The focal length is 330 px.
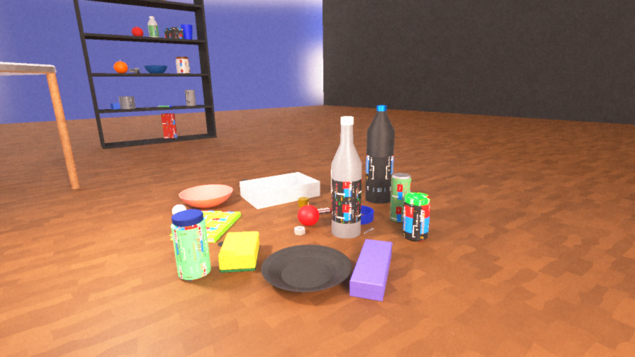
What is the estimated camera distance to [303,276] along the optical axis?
0.68 metres

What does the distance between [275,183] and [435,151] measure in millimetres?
1083

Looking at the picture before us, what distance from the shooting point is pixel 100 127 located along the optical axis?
2117 mm

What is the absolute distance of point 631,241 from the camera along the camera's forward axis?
80.7 centimetres

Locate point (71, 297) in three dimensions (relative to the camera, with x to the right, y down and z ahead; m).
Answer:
(-0.461, 0.223, 0.629)

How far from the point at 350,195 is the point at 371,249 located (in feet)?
0.51

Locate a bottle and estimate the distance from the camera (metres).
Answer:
[379,158], 1.051 metres

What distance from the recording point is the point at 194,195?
1.15 m

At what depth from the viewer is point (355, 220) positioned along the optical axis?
2.765 feet

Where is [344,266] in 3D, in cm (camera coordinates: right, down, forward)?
(5.6, 18.1, 68.6)

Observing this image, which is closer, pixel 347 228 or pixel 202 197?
pixel 347 228

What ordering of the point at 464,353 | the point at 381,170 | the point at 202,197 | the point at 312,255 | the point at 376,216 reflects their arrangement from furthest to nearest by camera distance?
the point at 202,197 > the point at 381,170 > the point at 376,216 > the point at 312,255 > the point at 464,353

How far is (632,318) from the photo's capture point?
54.9 cm

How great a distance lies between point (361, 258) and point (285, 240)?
23.2 cm

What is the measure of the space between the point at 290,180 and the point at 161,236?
0.53 metres

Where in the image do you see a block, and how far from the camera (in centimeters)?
[371, 270], 63.7 centimeters

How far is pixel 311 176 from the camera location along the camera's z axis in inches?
56.61

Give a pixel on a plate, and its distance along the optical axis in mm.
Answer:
(306, 268), 707 mm

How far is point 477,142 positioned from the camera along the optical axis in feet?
7.10

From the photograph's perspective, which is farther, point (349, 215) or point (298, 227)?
point (298, 227)
